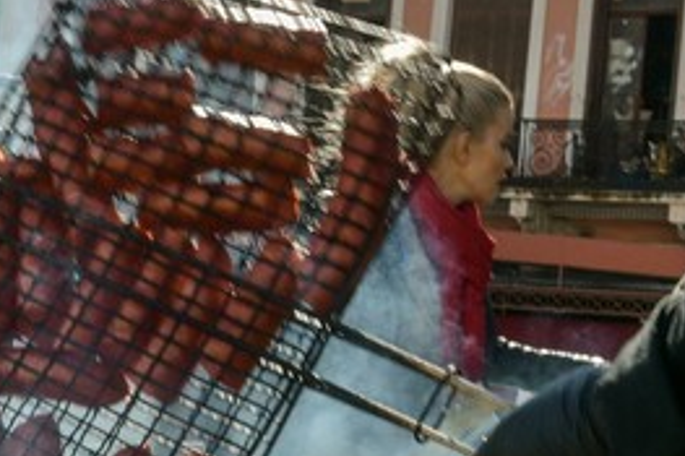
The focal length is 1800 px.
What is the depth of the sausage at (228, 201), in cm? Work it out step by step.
Edge pixels: (138, 207), (299, 202)
Actual size: about 26.8 cm
Size in pixels = sqrt((299 - 138)^2 + (207 - 202)^2) = 161 px
Depth = focal length * actual size / size in pixels = 1800 * 26.8 / 161 = 299.6 cm
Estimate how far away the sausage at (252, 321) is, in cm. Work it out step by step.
Edge pixels: (296, 248), (213, 378)
Actual size: about 25.2 cm
Size in pixels = sqrt((296 - 213)^2 + (378 - 248)^2) = 154 px
Depth = focal length * actual size / size in pixels = 1800 * 25.2 / 154 = 294.5 cm
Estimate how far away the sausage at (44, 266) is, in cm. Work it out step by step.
Edge pixels: (36, 200), (36, 332)
Actual size: about 22.0 cm
Size in pixels = 332 - 200 = 132 px
Depth = focal length * actual size / size in pixels = 1800 * 22.0 / 132 = 300.0 cm
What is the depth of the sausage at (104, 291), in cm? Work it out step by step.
Edge pixels: (110, 206), (79, 361)
Actual size: about 25.9 cm
Size in pixels = sqrt((110 - 79)^2 + (361 - 206)^2) = 158 px
Depth = focal length * actual size / size in pixels = 1800 * 25.9 / 158 = 295.1 cm
